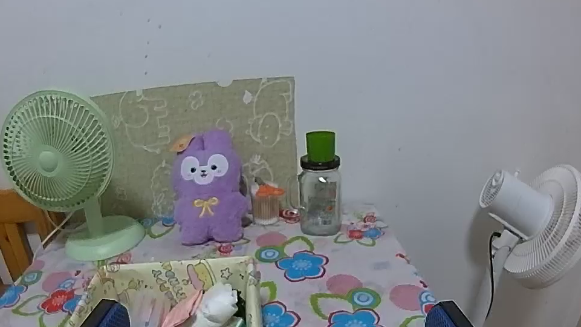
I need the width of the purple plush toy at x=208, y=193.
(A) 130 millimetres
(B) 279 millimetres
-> (A) 130 millimetres
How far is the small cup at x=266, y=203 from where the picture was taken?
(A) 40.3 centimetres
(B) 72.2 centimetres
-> (B) 72.2 centimetres
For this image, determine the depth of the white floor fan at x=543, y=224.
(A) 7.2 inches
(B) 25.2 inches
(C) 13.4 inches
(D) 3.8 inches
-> (B) 25.2 inches
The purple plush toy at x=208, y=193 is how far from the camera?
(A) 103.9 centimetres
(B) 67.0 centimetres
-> (B) 67.0 centimetres
